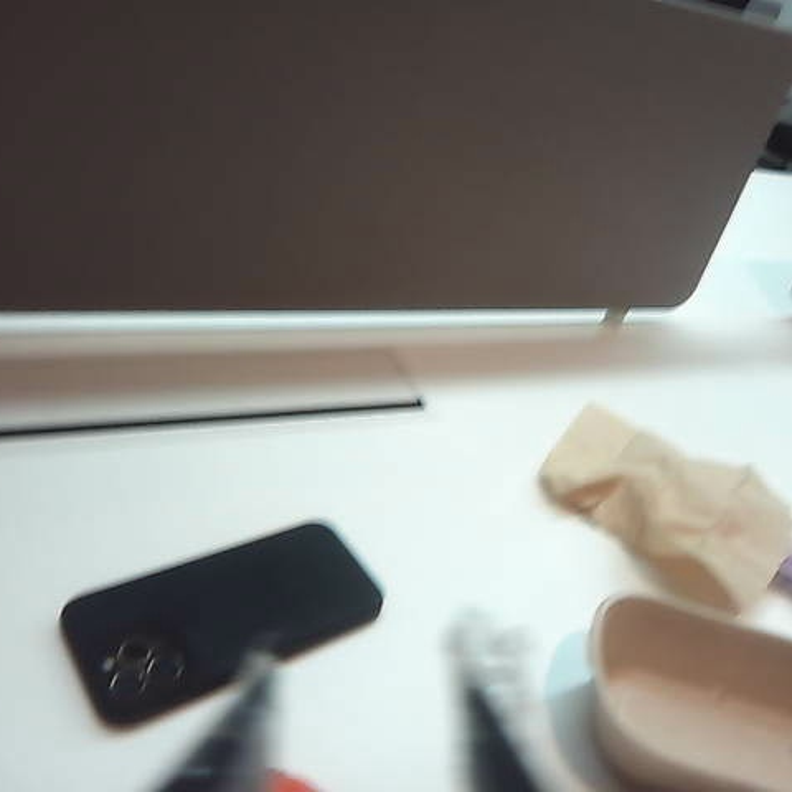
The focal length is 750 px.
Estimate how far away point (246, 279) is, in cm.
64.0
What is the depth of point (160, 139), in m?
0.535
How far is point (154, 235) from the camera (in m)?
0.581
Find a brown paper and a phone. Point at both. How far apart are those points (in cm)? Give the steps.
Brown paper: pixel (708, 523), depth ≈ 56.5 cm
Phone: pixel (165, 636), depth ≈ 39.4 cm
Offset across the image ≈ 34.7 cm
Depth offset = 56.5 - 39.4 = 17.1 cm
Total distance = √(offset across the image² + depth offset²) = √(34.7² + 17.1²) = 38.7 cm
